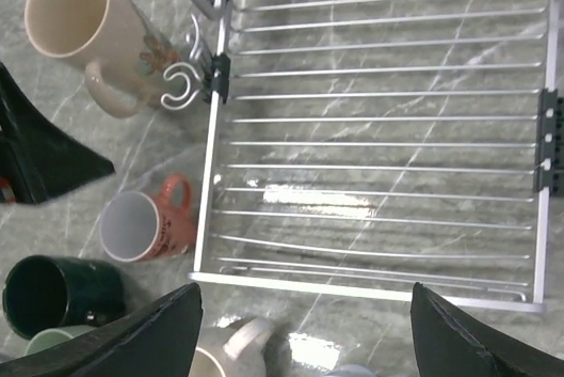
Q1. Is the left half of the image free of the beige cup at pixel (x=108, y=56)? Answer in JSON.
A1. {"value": "no"}

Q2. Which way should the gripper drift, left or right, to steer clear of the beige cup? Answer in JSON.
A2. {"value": "right"}

